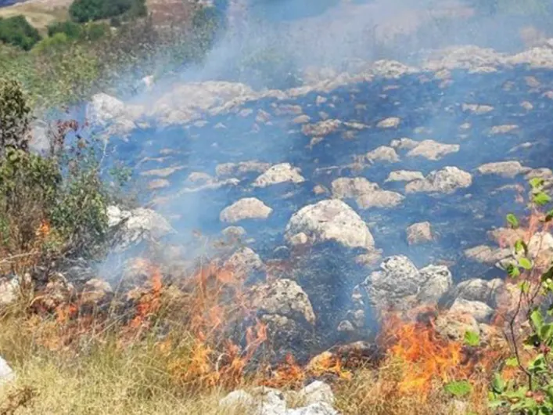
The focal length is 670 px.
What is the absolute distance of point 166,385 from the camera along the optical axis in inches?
154

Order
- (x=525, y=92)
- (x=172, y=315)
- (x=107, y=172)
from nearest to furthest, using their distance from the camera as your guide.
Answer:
(x=172, y=315), (x=107, y=172), (x=525, y=92)

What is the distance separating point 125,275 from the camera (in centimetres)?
693

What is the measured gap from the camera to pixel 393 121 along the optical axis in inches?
507

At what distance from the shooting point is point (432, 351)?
5203 millimetres

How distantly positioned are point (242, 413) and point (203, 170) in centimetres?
838

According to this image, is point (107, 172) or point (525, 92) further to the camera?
point (525, 92)

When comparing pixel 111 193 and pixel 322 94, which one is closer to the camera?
pixel 111 193

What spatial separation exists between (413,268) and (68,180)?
3.64m

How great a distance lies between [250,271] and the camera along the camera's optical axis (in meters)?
7.55

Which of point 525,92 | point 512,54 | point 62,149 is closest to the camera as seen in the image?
point 62,149

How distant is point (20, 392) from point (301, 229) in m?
5.77

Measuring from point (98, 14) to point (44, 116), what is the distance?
49.5 feet

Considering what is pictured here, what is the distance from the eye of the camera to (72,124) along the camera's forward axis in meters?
6.41

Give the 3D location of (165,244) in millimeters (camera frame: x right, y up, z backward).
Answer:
(-1363, -457, -8244)

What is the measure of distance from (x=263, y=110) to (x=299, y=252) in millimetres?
7068

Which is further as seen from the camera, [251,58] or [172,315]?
[251,58]

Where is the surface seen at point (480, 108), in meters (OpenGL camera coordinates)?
(4.02, 1.95, -12.96)

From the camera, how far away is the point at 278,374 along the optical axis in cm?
490

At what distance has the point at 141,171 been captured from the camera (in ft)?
38.6

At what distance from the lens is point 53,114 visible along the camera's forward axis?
12.6 m

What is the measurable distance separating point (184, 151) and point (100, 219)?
6.21 metres

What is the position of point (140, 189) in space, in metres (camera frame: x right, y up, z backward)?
(-2.11, 0.28, -10.41)
